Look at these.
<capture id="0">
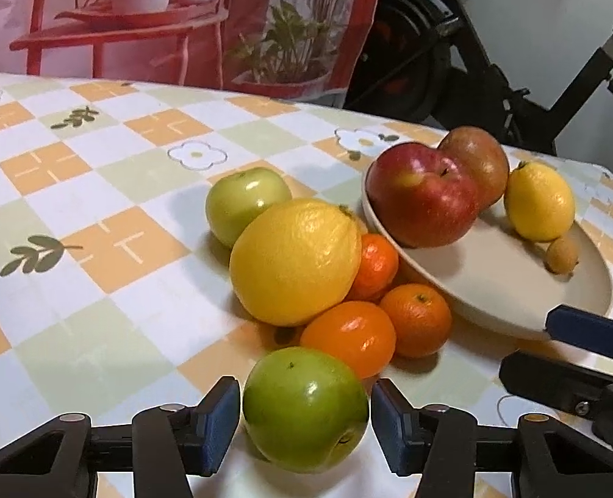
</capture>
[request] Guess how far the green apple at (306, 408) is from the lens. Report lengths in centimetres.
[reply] 12.7cm
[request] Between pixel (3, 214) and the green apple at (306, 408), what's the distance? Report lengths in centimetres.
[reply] 21.1cm
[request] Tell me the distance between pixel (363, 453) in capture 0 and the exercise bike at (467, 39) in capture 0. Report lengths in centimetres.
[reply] 117.9cm
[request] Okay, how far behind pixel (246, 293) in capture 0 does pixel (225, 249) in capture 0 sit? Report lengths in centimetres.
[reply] 5.2cm
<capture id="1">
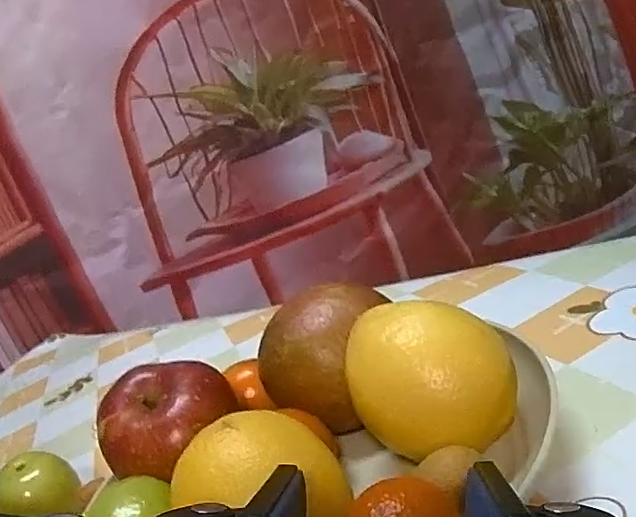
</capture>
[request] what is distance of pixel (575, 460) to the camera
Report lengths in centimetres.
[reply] 21.7cm
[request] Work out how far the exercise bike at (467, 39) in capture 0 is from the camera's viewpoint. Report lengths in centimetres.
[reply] 107.0cm
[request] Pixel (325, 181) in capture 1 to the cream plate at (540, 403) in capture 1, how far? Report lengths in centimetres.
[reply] 82.0cm
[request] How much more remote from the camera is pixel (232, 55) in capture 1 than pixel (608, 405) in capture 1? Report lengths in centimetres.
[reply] 71.3cm
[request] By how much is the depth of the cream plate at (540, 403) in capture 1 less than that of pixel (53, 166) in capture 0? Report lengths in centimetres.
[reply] 4.8cm
